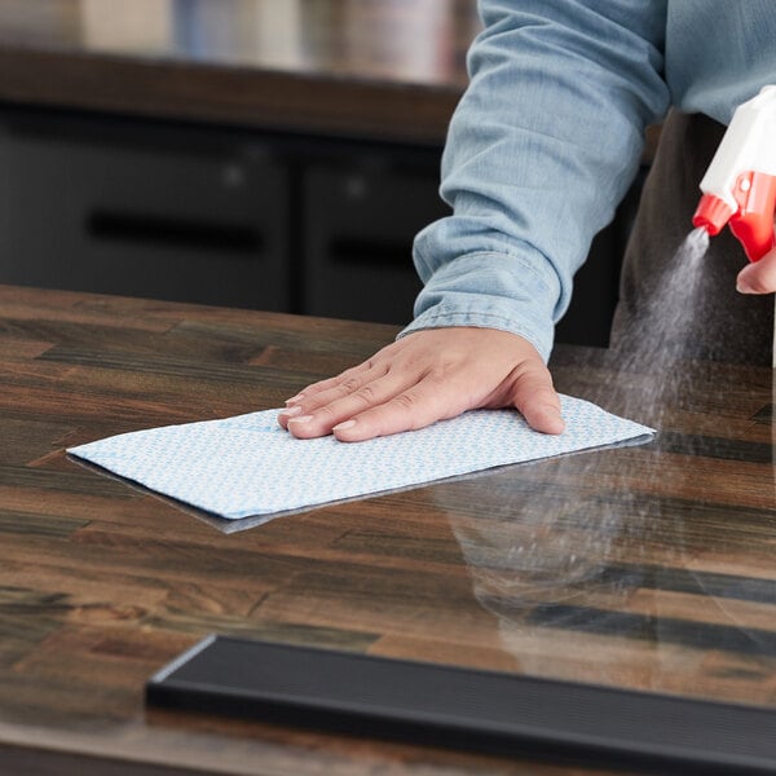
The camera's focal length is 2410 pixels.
Prompt: What distance separates the surface at (131,484) from the drawer handle seen at (173,232), in m?
Response: approximately 1.39m

Prompt: What distance separates the surface at (283,517) from the patterned wiping cloth seen at (326,463), in m?
Response: approximately 0.08m

Prompt: What distance separates the surface at (189,572) from the surface at (719,413), in m?
Response: approximately 0.45m

Prompt: Now determine: the drawer handle seen at (173,232) or the patterned wiping cloth seen at (326,463), which is farther from the camera?
Response: the drawer handle

Prompt: What is the distance between the camera and the surface at (189,572), in m?
Response: approximately 1.36m

Prompt: how far away is the surface at (283,517) from the camera in this shot
Report lengths in m.
Response: approximately 1.43m

Prompt: What distance is the surface at (719,413) from the camera at, in m?
Response: approximately 1.64m

